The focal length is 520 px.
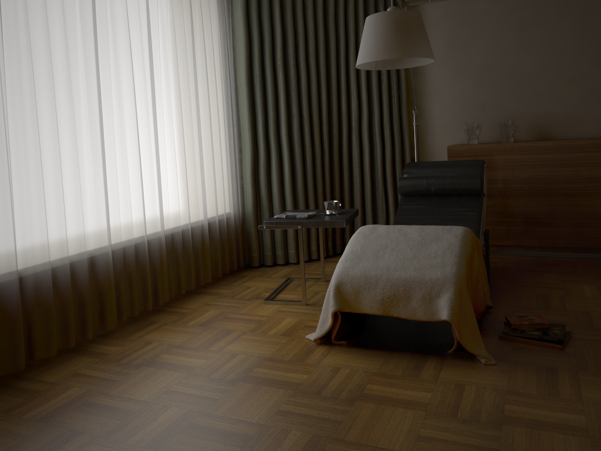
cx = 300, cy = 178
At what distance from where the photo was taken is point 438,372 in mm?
2178

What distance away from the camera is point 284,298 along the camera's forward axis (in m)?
3.35

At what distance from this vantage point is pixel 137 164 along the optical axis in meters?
3.05

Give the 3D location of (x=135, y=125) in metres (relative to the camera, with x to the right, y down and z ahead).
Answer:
(-0.96, -0.31, 3.04)

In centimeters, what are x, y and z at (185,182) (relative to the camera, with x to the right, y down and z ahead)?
(-77, 2, 346)

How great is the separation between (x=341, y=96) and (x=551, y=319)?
243cm

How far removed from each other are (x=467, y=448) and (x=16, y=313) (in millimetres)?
1932

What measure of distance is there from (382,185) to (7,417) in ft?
10.6

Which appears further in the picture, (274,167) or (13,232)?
(274,167)

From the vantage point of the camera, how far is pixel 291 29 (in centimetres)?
415

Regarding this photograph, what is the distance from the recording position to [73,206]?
265 centimetres

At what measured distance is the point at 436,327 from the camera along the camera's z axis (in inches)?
106

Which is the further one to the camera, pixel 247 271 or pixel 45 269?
pixel 247 271

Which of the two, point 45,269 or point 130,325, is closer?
point 45,269

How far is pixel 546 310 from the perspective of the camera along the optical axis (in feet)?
9.35

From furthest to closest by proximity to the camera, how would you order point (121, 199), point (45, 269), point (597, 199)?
1. point (597, 199)
2. point (121, 199)
3. point (45, 269)

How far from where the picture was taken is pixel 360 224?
4530 millimetres

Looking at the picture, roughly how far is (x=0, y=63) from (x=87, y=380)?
1.46 meters

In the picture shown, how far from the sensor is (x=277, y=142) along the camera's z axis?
4.15 metres

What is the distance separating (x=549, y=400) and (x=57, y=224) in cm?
228

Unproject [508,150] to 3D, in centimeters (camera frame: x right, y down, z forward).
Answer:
(163, -22, 407)

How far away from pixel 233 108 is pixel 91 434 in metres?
2.65

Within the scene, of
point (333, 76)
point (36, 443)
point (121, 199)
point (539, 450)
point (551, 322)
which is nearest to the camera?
point (539, 450)
